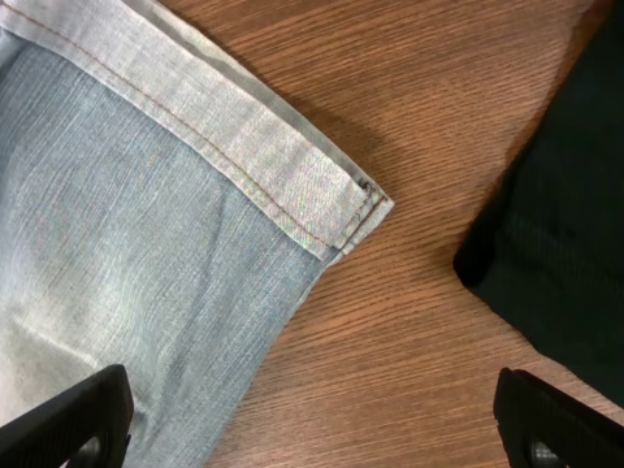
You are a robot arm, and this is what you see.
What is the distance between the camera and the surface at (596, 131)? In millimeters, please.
185 millimeters
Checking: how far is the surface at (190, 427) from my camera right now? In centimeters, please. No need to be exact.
22 centimeters
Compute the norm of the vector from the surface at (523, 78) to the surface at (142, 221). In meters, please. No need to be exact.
0.19 meters
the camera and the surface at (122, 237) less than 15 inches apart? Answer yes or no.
yes
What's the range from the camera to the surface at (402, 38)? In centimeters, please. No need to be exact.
19 centimeters
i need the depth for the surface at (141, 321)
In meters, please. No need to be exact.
0.22 meters
